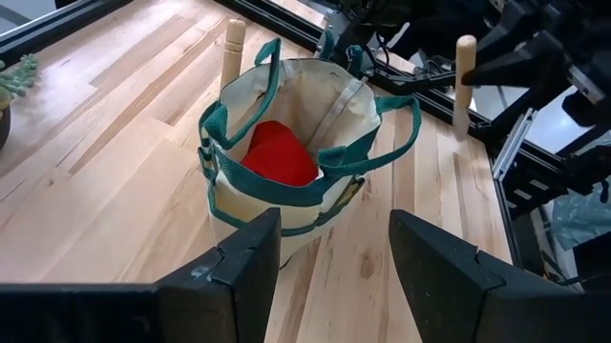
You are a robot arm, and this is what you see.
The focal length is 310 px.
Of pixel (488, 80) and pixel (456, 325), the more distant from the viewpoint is pixel (488, 80).
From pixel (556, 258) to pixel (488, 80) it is 2.407 m.
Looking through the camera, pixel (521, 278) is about 0.061 m away.
